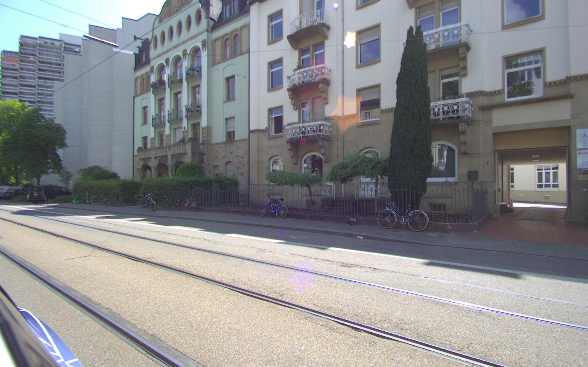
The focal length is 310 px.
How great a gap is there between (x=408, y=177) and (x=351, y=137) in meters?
8.17

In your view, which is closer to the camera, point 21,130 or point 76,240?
point 76,240

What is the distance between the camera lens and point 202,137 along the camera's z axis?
1074 inches

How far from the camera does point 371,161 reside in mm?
12876

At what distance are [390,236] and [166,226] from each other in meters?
8.51

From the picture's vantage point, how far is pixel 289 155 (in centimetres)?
2138

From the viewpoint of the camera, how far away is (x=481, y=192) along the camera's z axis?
1196 cm

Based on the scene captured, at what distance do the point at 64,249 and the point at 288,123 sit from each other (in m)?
16.1

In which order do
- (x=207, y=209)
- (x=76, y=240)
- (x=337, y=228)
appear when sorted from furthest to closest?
(x=207, y=209), (x=337, y=228), (x=76, y=240)

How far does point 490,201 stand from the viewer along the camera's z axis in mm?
14011

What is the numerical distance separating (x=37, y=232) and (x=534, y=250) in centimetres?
1525

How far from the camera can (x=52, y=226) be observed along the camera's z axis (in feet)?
40.8

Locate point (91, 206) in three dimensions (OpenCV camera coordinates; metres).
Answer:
(-17.73, 2.07, 27.33)

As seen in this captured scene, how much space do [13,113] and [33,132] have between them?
16.4m

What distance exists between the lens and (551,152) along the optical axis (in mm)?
16251

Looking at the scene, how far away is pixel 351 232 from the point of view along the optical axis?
10213 mm

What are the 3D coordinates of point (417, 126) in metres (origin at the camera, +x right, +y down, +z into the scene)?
(4.68, -1.99, 11.16)

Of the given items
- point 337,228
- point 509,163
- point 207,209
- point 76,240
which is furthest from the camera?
point 509,163

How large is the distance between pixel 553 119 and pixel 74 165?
217ft

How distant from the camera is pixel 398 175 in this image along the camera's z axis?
11.4 metres

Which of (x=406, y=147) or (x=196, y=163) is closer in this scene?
(x=406, y=147)

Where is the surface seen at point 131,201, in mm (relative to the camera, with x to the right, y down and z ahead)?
(-13006, 1483, 25150)

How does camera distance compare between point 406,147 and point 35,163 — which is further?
point 35,163
